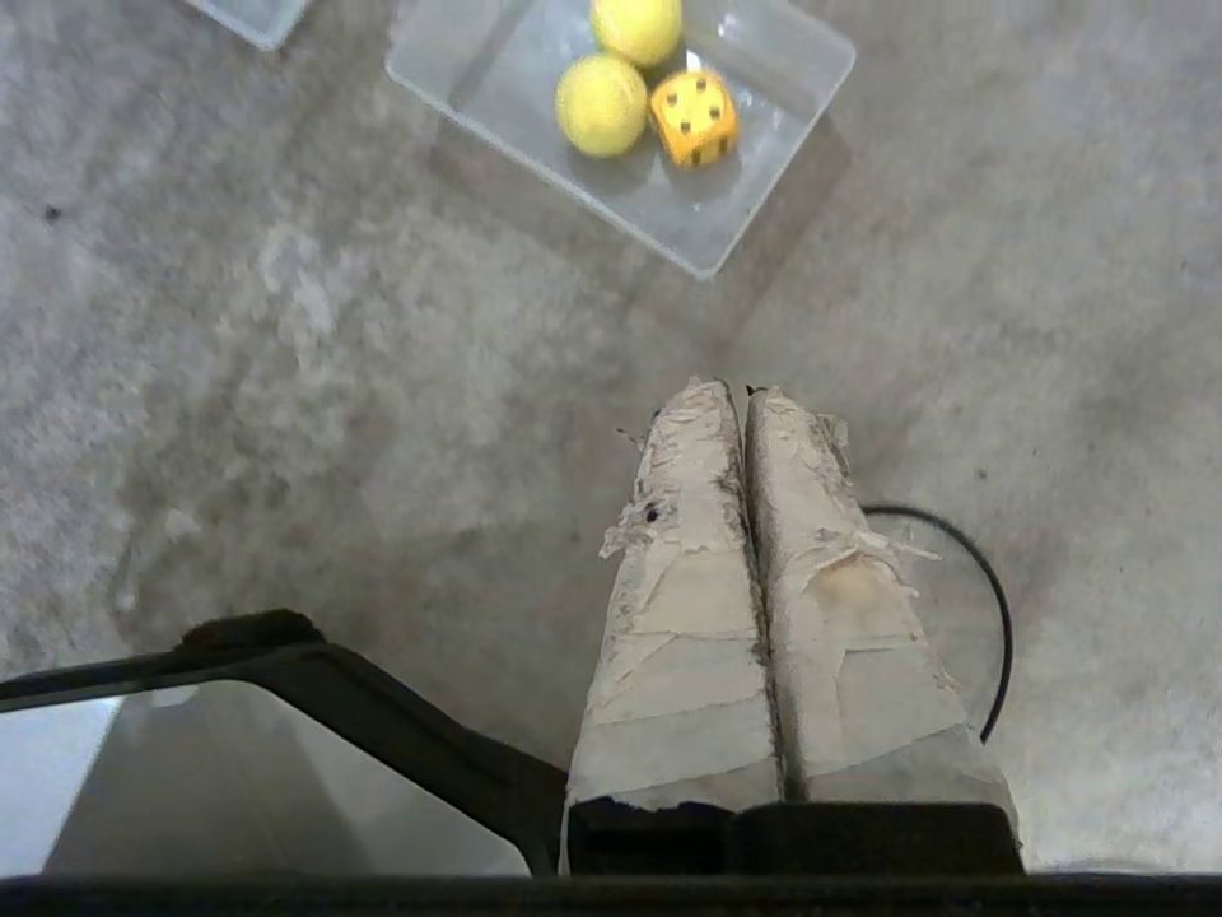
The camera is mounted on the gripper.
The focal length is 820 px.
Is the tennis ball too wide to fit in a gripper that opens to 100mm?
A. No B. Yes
A. No
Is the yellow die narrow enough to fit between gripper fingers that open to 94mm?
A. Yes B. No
A. Yes
